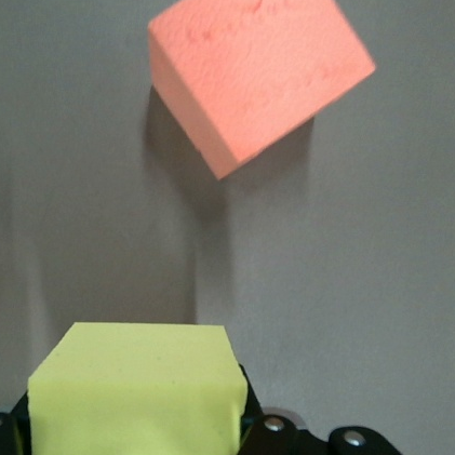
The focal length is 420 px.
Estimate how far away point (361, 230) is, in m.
0.211
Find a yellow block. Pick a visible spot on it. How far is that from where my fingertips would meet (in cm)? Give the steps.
Where the fingertips would meet: pixel (144, 401), depth ≈ 16.4 cm
Yellow block: pixel (137, 403), depth ≈ 11.3 cm
Ahead = object depth - fingertip depth = 11.3 - 16.4 = -5.1 cm
Right of the fingertips ≈ 0.1 cm
Down from the fingertips ≈ -1.9 cm
Straight-line distance = sqrt(ahead^2 + right^2 + down^2) = sqrt((-5.1)^2 + 0.1^2 + (-1.9)^2) = 5.4 cm
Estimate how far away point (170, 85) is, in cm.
17.2
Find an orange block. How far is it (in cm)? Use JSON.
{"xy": [252, 55], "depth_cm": 14.7}
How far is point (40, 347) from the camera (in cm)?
21.2
